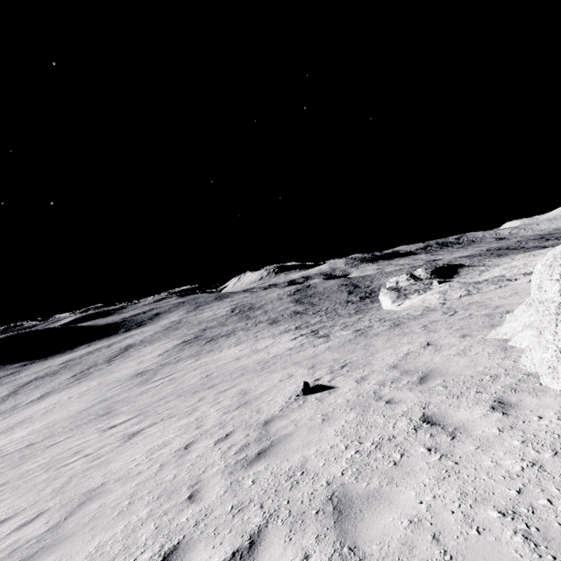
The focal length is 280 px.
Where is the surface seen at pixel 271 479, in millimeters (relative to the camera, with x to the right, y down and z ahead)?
(-145, 3146, 4426)

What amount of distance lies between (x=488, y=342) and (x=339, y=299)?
5964 centimetres

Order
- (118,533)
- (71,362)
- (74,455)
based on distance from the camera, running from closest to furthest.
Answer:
(118,533) < (74,455) < (71,362)

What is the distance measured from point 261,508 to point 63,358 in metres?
97.5

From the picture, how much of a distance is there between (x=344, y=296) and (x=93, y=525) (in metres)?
66.8

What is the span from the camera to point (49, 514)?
583cm

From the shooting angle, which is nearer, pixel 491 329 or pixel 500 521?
pixel 500 521

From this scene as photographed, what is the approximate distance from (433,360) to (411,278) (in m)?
44.4

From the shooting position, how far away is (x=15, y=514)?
6391 millimetres

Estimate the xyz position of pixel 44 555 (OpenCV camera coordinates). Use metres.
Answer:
(-3.72, 4.33, 4.42)

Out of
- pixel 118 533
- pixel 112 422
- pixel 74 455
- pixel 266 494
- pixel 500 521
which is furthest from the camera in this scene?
pixel 112 422

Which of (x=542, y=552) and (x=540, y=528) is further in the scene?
(x=540, y=528)

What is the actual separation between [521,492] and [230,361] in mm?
22770

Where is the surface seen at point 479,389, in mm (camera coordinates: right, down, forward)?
(3628, 1994, 5125)

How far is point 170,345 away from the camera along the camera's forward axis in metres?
56.6

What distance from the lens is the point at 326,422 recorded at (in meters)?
6.01

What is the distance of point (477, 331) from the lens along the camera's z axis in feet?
31.2

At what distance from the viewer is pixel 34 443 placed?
14.1 m

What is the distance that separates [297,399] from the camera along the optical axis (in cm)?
832

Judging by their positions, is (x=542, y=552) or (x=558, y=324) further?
(x=558, y=324)

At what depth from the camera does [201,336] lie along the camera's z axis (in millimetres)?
58500

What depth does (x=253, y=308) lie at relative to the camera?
79.0m

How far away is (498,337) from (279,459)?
7076mm
